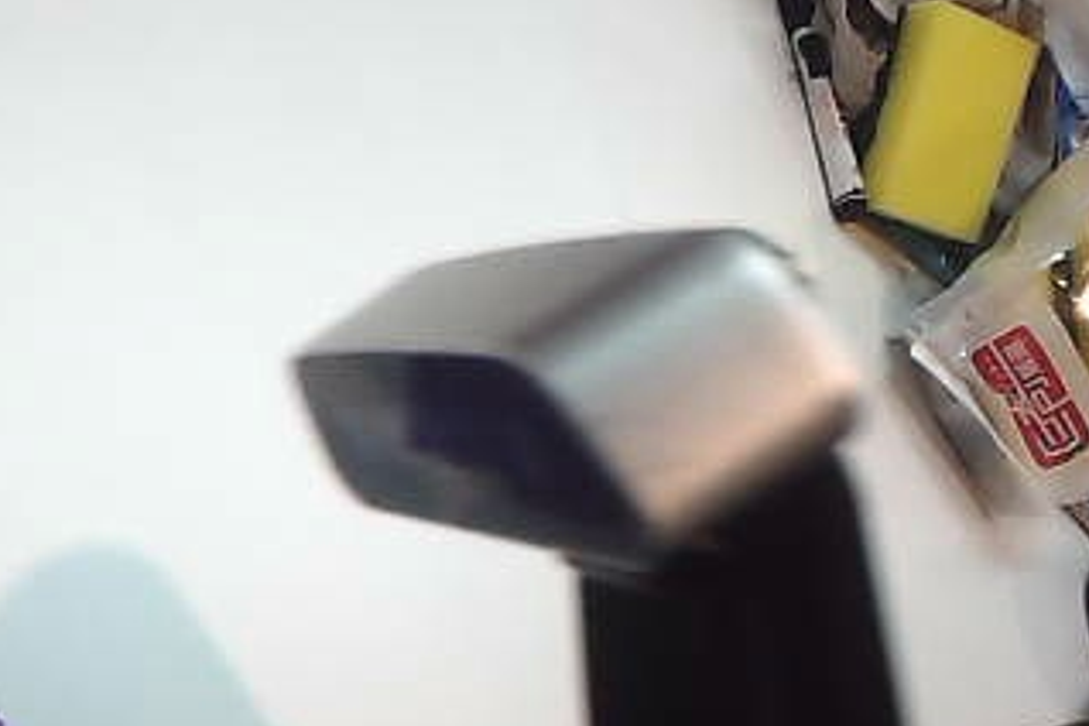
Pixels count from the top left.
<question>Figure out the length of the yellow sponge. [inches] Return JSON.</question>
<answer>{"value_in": 4.1}</answer>
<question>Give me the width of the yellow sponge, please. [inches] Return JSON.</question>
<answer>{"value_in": 2.8}</answer>
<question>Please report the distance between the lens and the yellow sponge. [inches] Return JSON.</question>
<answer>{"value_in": 30.3}</answer>
